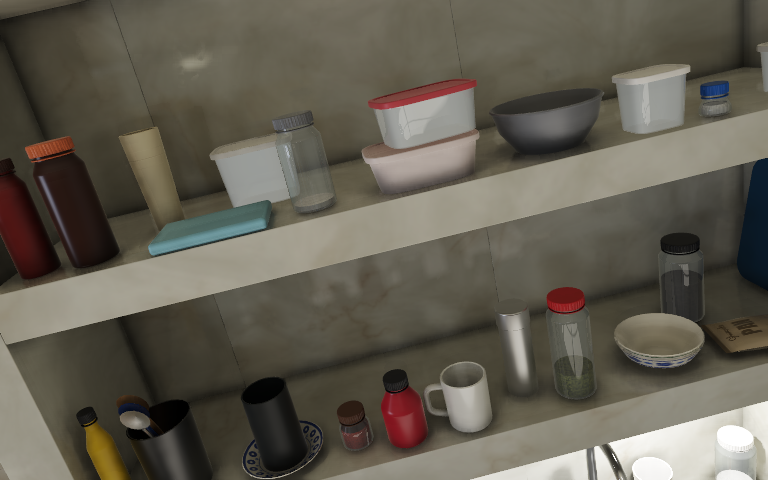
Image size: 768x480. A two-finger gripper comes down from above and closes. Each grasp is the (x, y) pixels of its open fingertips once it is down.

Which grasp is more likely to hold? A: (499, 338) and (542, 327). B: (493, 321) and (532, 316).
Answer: B

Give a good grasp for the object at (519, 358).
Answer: [[490, 324], [535, 318]]

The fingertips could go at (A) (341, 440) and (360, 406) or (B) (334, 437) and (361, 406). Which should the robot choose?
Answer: B

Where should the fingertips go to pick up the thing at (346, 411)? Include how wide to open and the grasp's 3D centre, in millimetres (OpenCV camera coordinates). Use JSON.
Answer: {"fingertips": [[335, 428], [371, 417]], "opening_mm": 67, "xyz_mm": [-54, 325, 1007]}

